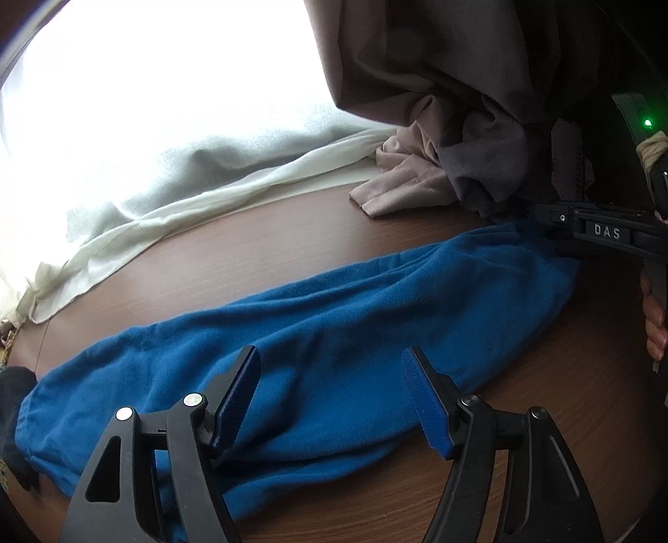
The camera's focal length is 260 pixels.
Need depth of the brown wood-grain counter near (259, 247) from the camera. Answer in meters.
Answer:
Approximately 0.266 m.
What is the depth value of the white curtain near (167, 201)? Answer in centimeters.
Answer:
I'd estimate 33.5 cm.
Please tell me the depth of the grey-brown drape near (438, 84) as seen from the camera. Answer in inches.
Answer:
The depth is 7.3 in.
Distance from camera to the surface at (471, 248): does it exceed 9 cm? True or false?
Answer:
True
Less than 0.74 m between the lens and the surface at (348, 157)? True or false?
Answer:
True
